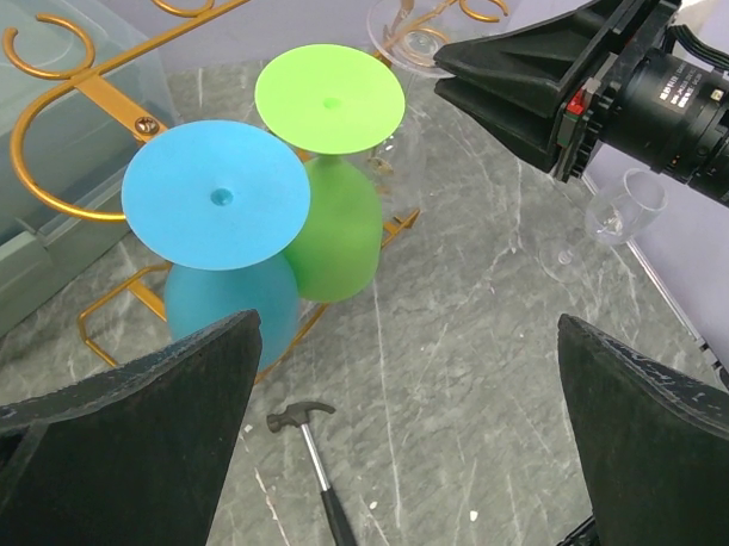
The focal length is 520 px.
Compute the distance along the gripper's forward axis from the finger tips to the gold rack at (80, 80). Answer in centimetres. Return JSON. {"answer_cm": 12.8}
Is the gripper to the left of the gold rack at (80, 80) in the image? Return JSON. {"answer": false}
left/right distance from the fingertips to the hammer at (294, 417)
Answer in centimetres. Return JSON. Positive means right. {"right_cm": -12.6}
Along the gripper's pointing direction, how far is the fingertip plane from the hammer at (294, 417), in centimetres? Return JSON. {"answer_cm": 11.8}
